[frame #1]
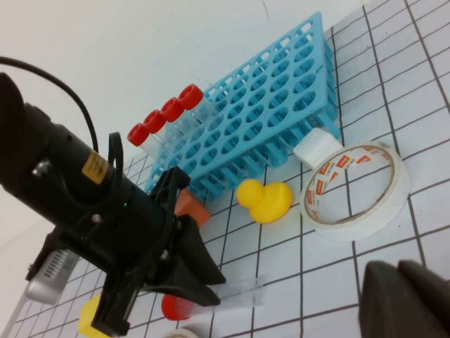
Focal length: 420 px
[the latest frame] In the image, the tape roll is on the right.
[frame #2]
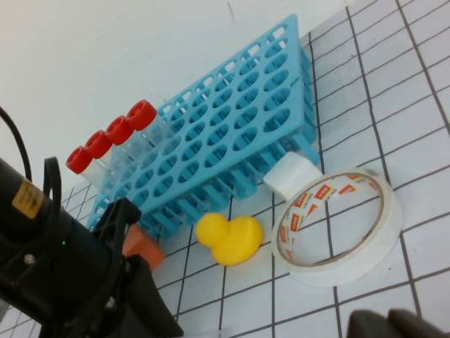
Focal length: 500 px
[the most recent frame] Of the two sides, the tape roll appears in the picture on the right.
